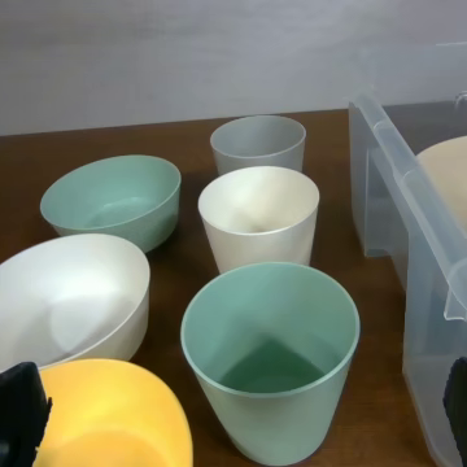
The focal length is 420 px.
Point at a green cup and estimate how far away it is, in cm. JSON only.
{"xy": [270, 319], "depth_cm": 23.2}
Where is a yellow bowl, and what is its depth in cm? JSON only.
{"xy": [117, 426], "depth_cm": 23.3}
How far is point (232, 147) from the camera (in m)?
0.363
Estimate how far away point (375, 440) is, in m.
0.221
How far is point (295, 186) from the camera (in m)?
0.286
